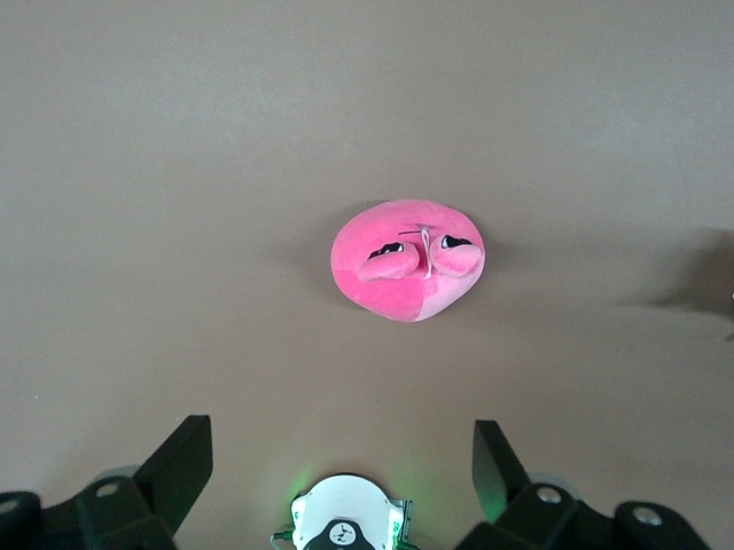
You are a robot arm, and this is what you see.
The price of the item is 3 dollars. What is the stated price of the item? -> The stated price is 3 dollars.
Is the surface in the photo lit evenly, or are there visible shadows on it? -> Soft shadows are visible.
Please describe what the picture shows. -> A round pink plush toy with a face rests on a plain greyish-beige surface, with black gripper fingers and a white device with a green glow at the bottom edge.
What's the spatial distance between the pink toy @ <410, 261> and pixel <21, 250> in cm? Number only. -> 60.6
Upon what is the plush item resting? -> A plain greyish-beige surface.
